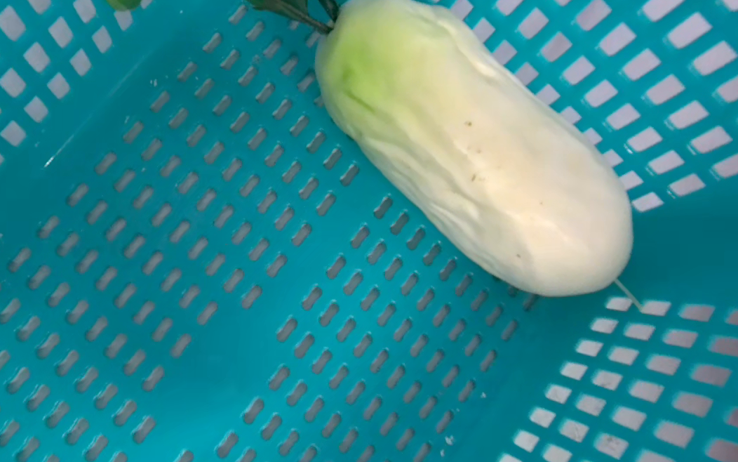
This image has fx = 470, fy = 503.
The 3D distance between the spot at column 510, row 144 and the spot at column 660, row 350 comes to 84 millimetres.
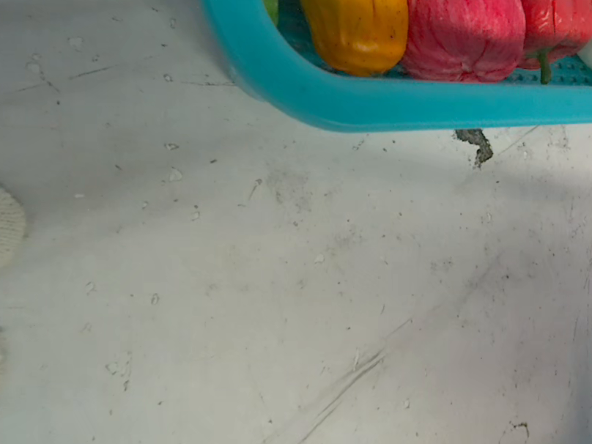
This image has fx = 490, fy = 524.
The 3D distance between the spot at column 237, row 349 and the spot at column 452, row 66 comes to 151 millimetres.
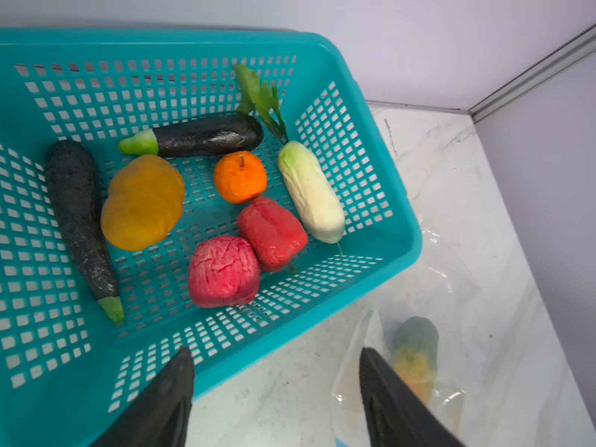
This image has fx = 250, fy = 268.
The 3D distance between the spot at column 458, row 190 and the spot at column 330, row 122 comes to 340 millimetres.
